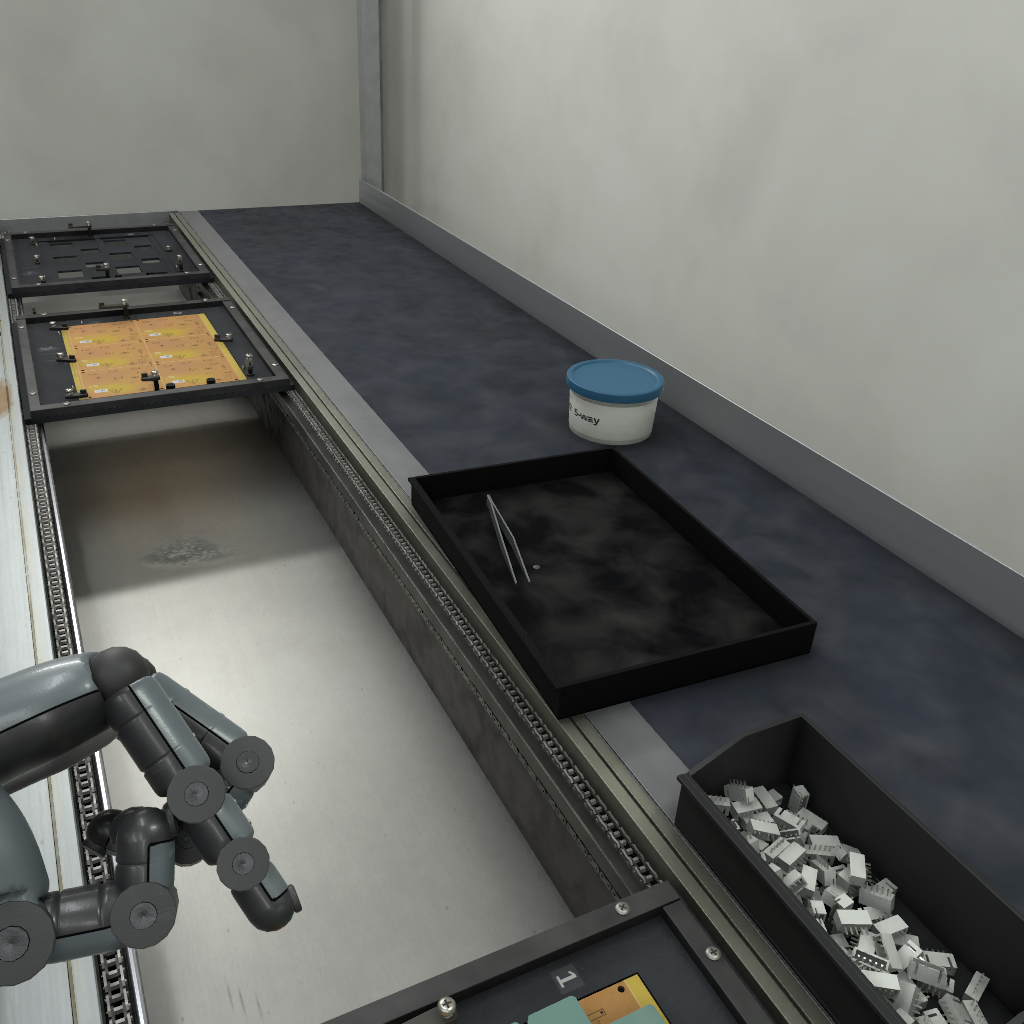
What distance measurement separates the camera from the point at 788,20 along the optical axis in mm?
890

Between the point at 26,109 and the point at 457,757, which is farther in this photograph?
the point at 26,109

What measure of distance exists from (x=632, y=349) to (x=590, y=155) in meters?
0.34

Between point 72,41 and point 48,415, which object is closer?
point 48,415

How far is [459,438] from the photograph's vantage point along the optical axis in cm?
90.9

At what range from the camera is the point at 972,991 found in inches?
16.50

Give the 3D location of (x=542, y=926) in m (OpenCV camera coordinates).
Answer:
(0.019, 0.264, 0.606)

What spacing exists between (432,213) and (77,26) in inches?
25.62

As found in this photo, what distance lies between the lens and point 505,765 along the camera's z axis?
2.210 feet

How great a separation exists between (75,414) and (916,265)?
2.597ft

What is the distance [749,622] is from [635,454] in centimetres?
27.1

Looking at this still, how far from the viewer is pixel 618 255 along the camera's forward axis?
1.22 metres

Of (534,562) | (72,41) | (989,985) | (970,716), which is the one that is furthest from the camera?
(72,41)

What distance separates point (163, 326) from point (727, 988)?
1001 mm

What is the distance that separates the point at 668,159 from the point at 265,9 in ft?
3.24

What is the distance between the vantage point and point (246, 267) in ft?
4.50

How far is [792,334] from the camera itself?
961 millimetres

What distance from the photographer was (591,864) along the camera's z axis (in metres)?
0.54

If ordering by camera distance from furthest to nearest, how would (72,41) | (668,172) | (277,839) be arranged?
(72,41) → (668,172) → (277,839)

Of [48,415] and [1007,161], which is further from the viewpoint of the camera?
[48,415]

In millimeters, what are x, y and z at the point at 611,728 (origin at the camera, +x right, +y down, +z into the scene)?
(60, 130, 569)

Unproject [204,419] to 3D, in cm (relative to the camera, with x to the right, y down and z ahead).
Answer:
(-40.1, -12.1, 123.9)

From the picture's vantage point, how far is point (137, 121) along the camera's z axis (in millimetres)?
1678
